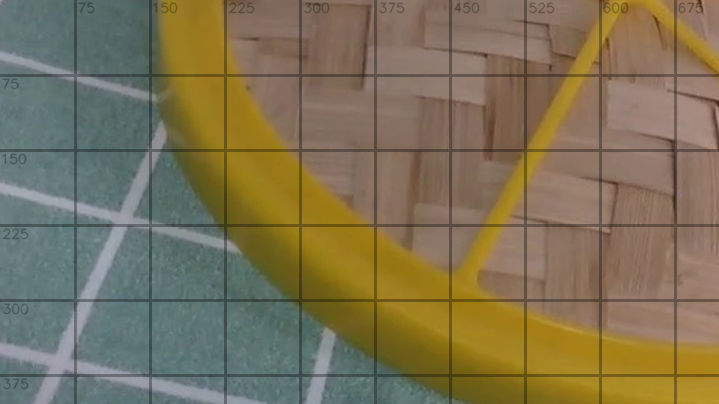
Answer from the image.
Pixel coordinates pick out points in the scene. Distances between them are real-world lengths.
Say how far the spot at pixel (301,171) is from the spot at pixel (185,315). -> Around 3.9 cm.
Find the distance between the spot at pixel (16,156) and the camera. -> Around 26.7 cm.
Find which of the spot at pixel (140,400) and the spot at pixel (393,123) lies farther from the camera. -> The spot at pixel (393,123).
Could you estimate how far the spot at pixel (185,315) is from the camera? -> Around 24.7 cm.
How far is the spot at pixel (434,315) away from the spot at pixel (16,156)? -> Around 9.8 cm.
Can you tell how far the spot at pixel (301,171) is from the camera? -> Around 25.6 cm.
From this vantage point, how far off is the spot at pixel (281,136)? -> Around 26.1 cm.
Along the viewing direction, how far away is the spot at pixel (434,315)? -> Around 23.9 cm.
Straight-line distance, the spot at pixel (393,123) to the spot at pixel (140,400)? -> Around 8.2 cm.
